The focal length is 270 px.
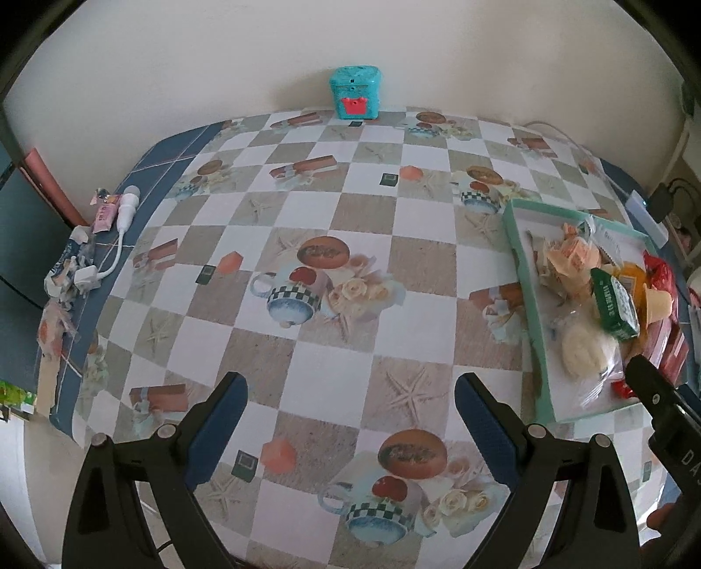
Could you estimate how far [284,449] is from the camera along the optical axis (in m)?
0.19

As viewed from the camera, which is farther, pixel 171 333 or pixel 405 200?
pixel 405 200

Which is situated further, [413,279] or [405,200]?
[405,200]

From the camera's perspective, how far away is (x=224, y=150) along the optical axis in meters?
0.40

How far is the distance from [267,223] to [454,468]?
1.018 feet

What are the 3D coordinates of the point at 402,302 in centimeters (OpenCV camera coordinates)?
(4.7, 0.1, 23.5)

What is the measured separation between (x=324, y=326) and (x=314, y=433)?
0.300 ft

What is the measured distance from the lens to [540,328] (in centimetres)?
17.9

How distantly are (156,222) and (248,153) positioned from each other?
0.19 meters

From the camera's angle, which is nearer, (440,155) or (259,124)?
(440,155)

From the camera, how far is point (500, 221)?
267 millimetres

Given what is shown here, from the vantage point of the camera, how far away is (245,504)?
0.537 ft

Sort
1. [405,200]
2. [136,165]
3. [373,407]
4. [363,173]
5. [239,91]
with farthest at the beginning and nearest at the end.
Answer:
[136,165] → [239,91] → [363,173] → [405,200] → [373,407]

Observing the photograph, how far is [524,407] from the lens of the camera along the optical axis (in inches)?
7.08

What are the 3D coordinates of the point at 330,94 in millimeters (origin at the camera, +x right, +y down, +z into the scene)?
(-38, -403, 411)

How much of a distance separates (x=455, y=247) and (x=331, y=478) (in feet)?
0.79

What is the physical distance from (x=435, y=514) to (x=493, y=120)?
58.8 centimetres

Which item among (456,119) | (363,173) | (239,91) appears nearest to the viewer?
(363,173)

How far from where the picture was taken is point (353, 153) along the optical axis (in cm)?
34.2

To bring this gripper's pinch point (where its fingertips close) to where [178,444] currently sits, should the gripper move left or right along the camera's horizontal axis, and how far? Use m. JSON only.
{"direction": "left", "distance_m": 0.050}

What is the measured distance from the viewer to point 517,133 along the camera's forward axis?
1.139 ft

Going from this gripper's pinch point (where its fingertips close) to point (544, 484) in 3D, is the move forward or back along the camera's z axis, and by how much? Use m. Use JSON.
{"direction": "back", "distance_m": 0.089}

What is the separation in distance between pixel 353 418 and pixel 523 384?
14.8cm

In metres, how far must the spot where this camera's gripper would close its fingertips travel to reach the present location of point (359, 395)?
0.08

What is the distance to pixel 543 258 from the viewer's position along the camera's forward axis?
0.22 meters

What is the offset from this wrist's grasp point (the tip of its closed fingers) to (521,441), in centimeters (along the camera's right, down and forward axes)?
(5.2, 0.7, -7.0)

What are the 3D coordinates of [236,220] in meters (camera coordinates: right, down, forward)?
(-0.140, -0.101, 0.305)
